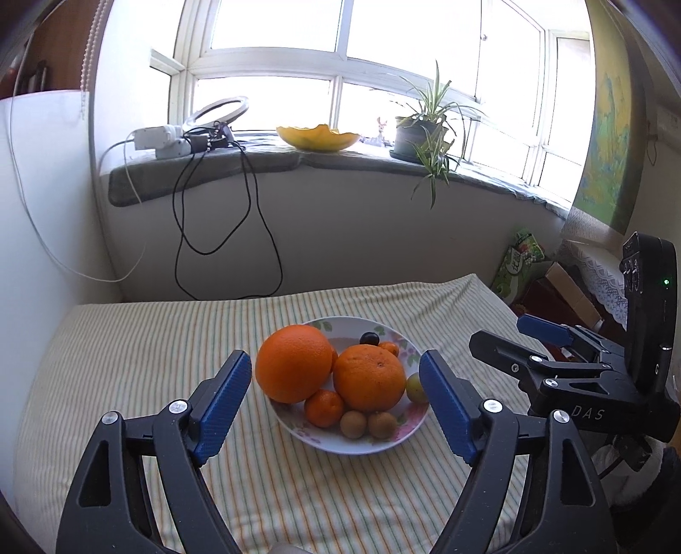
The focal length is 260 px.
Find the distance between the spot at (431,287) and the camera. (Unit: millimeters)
467 mm
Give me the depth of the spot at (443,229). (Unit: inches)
26.0 in
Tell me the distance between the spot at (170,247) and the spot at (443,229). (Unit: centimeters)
67.7 cm
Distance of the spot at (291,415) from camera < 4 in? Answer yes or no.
no
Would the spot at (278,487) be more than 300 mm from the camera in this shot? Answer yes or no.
no
